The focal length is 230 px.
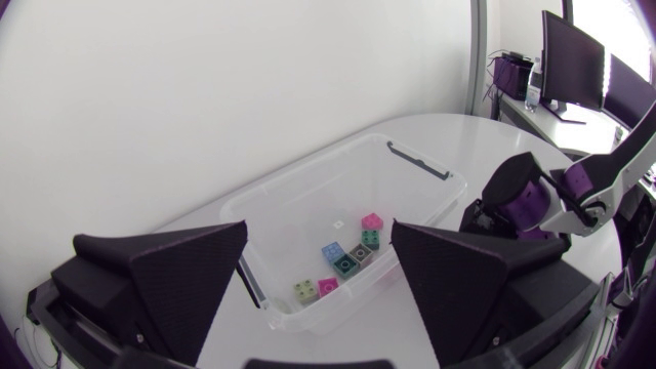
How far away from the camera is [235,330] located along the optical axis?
0.292m

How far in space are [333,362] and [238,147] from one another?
508 mm

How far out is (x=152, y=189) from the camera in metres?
0.462

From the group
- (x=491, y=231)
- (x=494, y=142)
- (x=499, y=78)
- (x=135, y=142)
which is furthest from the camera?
(x=499, y=78)

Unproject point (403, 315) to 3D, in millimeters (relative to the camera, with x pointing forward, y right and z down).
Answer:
(286, 130, 226)

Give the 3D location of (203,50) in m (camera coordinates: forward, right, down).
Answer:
(0.411, -0.247, -0.250)

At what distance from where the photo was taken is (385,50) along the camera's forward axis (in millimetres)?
699

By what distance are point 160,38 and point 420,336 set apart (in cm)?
70.5

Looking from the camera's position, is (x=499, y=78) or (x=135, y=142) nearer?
(x=135, y=142)

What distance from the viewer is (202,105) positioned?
46.5 centimetres

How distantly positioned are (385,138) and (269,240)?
24.8 centimetres

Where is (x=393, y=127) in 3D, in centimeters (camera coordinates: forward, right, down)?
(76.4, 25.7, -13.6)

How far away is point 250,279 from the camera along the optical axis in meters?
0.200

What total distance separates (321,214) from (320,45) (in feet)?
1.463

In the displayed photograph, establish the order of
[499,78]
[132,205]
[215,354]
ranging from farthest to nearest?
[499,78]
[132,205]
[215,354]

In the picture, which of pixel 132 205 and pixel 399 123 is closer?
pixel 132 205

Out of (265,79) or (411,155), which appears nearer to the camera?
(411,155)

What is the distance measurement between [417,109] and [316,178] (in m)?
0.789

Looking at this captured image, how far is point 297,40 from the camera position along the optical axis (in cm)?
52.4

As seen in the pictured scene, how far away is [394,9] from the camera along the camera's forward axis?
63.9 centimetres

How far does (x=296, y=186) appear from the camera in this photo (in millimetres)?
332

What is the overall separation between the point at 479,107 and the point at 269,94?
2.697ft

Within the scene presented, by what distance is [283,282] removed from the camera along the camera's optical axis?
1.198ft
